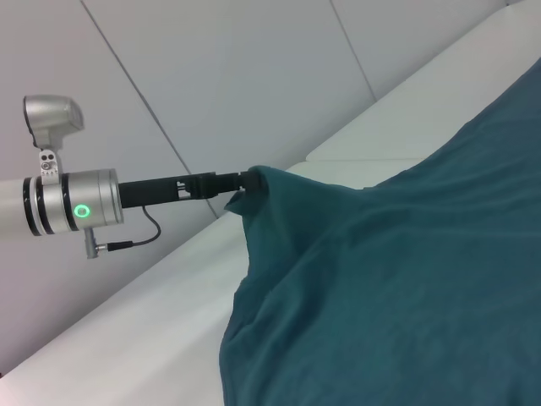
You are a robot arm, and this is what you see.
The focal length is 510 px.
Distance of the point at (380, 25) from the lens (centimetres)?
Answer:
98.7 centimetres
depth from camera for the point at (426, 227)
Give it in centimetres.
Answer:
46.8 centimetres
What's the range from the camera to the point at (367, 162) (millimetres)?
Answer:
714 millimetres
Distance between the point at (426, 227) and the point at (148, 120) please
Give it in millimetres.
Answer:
512 millimetres
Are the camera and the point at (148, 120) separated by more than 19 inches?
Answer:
yes
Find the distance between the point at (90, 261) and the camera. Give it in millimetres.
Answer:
803 millimetres
